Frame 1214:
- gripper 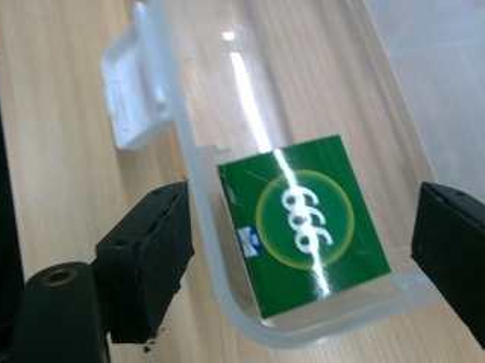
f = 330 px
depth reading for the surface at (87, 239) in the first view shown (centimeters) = 24.5
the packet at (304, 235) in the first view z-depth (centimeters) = 17.6
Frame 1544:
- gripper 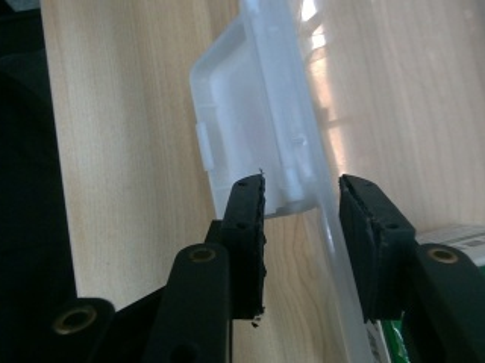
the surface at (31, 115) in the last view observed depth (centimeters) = 25.2
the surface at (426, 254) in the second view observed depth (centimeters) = 6.5
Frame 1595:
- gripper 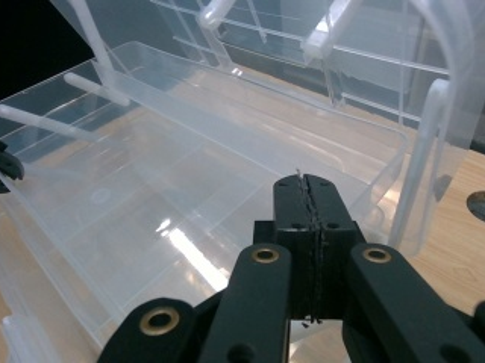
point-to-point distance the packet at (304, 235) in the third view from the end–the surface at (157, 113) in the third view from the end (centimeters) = 10.2
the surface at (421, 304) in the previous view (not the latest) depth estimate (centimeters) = 6.0
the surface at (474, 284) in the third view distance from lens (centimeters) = 28.8
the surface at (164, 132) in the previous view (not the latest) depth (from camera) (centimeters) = 19.0
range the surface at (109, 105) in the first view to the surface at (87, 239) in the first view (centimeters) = 9.9
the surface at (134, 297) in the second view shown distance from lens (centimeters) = 18.1
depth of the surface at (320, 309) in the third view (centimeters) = 8.4
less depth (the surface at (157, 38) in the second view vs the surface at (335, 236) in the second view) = surface at (335, 236) in the second view
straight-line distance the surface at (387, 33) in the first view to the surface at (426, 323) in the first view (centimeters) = 26.4
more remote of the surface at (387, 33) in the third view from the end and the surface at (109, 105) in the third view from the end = surface at (387, 33) in the third view from the end
